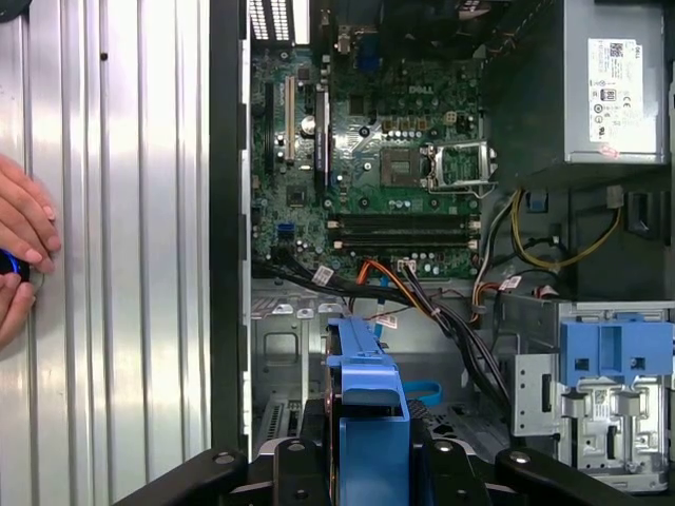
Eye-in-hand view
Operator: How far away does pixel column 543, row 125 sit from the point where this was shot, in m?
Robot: 0.34 m.
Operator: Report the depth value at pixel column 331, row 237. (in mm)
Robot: 438 mm.
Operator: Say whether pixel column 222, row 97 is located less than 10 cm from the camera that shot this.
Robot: No.
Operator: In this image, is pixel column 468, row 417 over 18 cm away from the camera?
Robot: Yes.
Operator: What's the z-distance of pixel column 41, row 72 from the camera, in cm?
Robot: 45 cm.
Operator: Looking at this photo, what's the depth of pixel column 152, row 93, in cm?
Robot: 45 cm.
